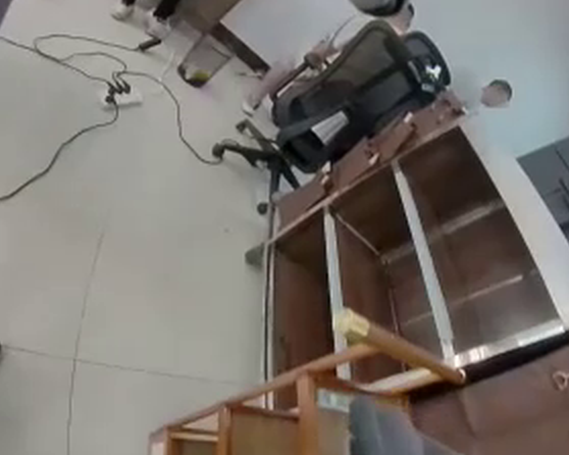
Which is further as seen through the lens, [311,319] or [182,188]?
[182,188]

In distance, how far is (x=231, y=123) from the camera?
2.025 meters

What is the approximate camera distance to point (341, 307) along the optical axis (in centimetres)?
90.7

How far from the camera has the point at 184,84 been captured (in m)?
1.935

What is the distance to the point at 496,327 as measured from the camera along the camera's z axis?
821mm

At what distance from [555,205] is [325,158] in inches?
42.43

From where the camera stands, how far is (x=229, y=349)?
3.597 feet

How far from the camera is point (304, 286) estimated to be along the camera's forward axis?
4.421 feet

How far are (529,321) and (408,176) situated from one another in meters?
0.652

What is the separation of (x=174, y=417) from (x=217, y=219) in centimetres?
86.4

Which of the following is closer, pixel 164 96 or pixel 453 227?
pixel 453 227

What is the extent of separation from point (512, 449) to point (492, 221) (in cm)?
94.5

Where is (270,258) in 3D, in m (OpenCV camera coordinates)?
(-0.061, 0.124, 1.328)

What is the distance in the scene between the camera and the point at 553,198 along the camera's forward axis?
107.4 centimetres

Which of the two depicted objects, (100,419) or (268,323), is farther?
(268,323)

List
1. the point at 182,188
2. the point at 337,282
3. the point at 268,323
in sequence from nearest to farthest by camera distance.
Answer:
the point at 337,282 → the point at 268,323 → the point at 182,188

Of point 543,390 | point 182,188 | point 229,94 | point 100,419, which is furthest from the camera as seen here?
point 229,94

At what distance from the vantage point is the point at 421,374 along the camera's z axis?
1.643 ft

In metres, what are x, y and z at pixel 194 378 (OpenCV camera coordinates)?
(-0.316, 0.466, 0.946)

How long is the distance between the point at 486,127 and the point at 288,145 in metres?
0.915

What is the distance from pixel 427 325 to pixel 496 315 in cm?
27.6

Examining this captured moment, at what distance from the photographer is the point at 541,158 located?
1.256m

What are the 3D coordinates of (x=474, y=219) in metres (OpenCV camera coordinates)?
(0.760, -0.076, 1.142)
